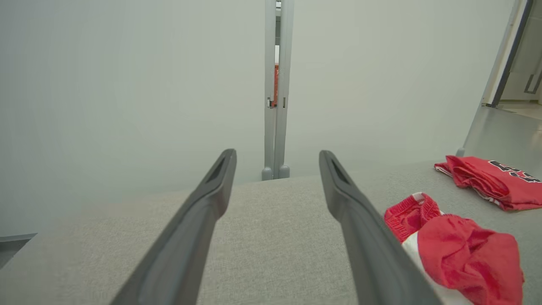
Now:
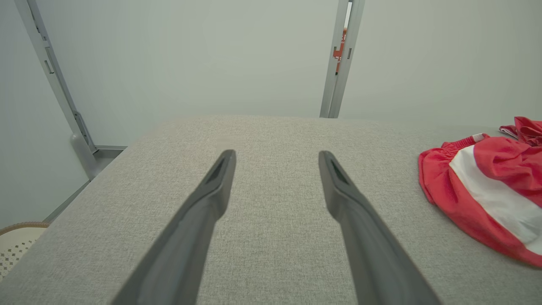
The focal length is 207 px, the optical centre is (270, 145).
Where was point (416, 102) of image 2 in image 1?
[355, 141]
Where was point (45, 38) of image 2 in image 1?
out of view
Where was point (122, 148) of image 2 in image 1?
[28, 237]
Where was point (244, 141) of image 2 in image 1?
hidden
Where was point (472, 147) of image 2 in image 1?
[416, 238]
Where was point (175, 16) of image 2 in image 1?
[80, 81]
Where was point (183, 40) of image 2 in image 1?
[93, 107]
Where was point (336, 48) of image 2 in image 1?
[270, 100]
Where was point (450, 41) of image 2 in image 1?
[374, 84]
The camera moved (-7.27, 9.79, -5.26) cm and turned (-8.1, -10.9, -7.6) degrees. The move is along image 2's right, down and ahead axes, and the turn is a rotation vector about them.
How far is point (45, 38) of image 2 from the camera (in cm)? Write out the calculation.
In image 1: out of view, so can't triangulate
Depth ~ 64.8 cm
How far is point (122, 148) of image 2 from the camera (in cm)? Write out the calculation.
In image 1: (28, 237)
Lens distortion: too large to triangulate
Depth ~ 88.6 cm
